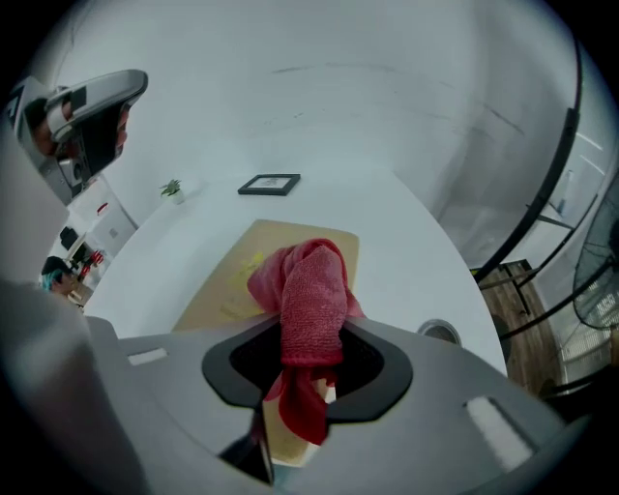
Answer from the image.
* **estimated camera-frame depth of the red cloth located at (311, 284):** 8.7 cm.
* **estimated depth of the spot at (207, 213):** 33.4 cm.
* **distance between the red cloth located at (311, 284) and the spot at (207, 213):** 38.1 cm.
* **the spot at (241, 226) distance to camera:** 27.8 cm.
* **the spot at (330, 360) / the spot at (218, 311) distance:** 11.3 cm.
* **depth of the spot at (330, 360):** 6.8 cm.
